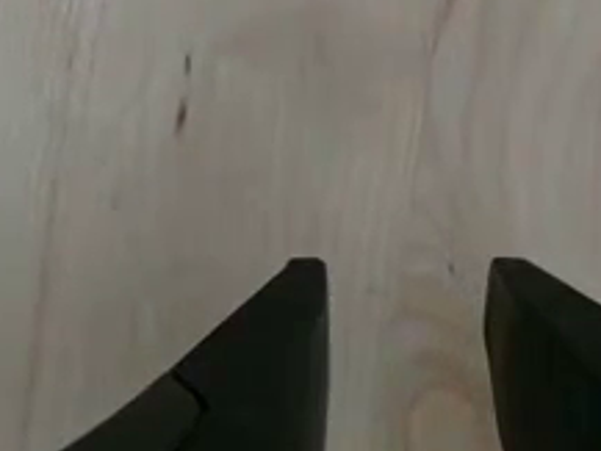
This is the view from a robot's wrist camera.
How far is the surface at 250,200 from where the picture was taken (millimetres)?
126 millimetres.
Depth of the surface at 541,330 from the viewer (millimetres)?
Maybe 85 millimetres.
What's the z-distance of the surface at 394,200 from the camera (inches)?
Maybe 5.1 inches.
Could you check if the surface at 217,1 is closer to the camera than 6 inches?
yes
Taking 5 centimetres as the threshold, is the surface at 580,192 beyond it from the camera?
yes
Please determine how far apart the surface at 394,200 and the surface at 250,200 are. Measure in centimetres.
Just about 2.1 centimetres.
